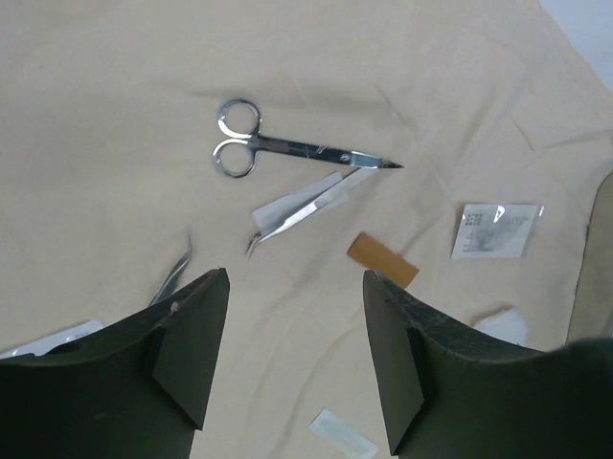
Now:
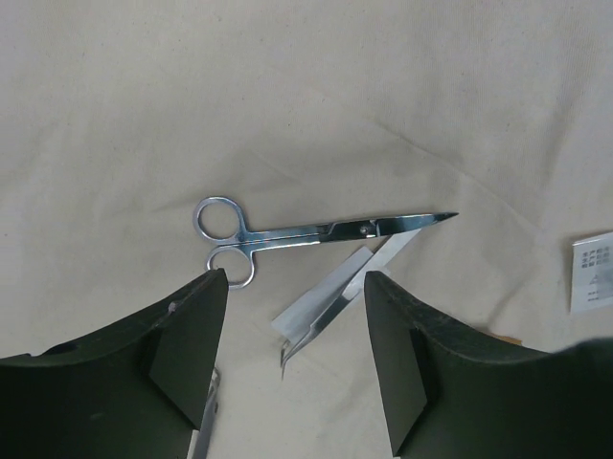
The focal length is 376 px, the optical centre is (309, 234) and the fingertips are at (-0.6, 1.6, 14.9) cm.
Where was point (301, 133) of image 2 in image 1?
[325, 74]
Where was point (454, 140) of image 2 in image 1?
[416, 114]
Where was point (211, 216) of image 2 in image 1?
[233, 114]
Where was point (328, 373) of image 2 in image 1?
[279, 268]
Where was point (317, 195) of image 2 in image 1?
[318, 122]
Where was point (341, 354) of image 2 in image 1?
[295, 253]
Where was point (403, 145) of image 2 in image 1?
[385, 107]
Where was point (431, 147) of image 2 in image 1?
[401, 114]
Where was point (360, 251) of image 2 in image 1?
[334, 175]
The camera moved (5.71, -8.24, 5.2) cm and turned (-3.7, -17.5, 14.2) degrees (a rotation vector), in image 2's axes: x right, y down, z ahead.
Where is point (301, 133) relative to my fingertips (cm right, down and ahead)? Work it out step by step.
Same point in image 1: (325, 74)
Lens distortion: small
Without the rotation = (325, 74) rotated by (3.7, 17.5, -14.2) degrees = (399, 23)
Shift in y = 23 - 133 = -110 px
Pixels from centre = 23 - 234 = -211 px
Depth = (focal length · move down - pixels from centre · move ahead) / shift = (376 · (-8.24) - (-211) · 5.2) / (-110) = (-3098.24 - (-1097.2)) / (-110) = -2001.04 / (-110) = 18.2 cm
Right of the camera = (x - centre x) · depth / focal length = (301 - 309) · 18.2 / 376 = -0.4 cm
Down from the camera = (y - centre y) · depth / focal length = (133 - 234) · 18.2 / 376 = -4.9 cm
From the fingertips = (right, down, depth) - fingertips = (-0.4, -4.9, 18.2) - (-0.6, 1.6, 14.9) = (0.2, -6.5, 3.3) cm
Between the fingers? no
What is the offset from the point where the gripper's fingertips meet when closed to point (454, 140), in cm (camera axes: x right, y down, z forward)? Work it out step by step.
Same point in image 1: (416, 114)
Lens distortion: small
Without the rotation = (416, 114) rotated by (3.7, 17.5, -14.2) degrees = (516, 26)
Shift in y = 26 - 140 = -114 px
Pixels from centre = 26 - 234 = -208 px
Depth = (focal length · move down - pixels from centre · move ahead) / shift = (376 · (-8.24) - (-208) · 5.2) / (-114) = (-3098.24 - (-1081.6)) / (-114) = -2016.64 / (-114) = 17.7 cm
Right of the camera = (x - centre x) · depth / focal length = (454 - 309) · 17.7 / 376 = 6.8 cm
Down from the camera = (y - centre y) · depth / focal length = (140 - 234) · 17.7 / 376 = -4.4 cm
From the fingertips = (right, down, depth) - fingertips = (6.8, -4.4, 17.7) - (-0.6, 1.6, 14.9) = (7.4, -6.0, 2.8) cm
Between the fingers? no
